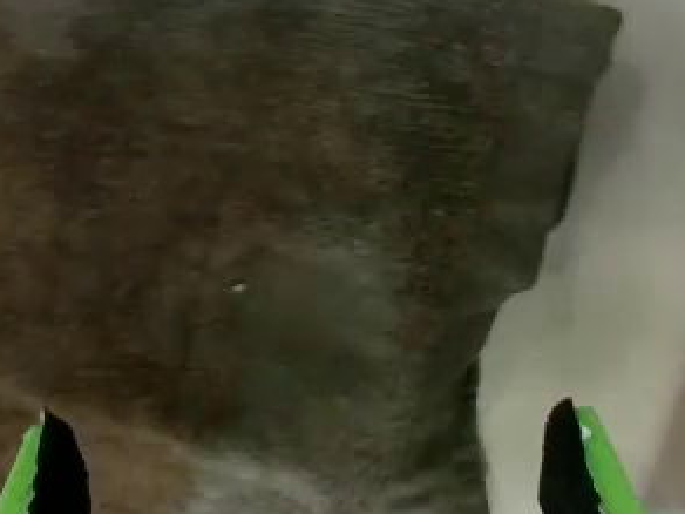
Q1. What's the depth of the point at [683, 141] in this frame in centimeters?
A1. 16.0 centimetres or so.

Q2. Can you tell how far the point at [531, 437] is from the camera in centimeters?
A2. About 19.3 centimetres from the camera.

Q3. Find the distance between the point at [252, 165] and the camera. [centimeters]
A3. About 15.6 centimetres from the camera.

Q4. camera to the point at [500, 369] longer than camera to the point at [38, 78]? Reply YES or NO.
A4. YES

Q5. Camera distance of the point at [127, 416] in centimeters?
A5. Its depth is about 17.9 centimetres.

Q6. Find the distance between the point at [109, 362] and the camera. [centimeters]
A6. The camera is 17.4 centimetres from the point at [109, 362].

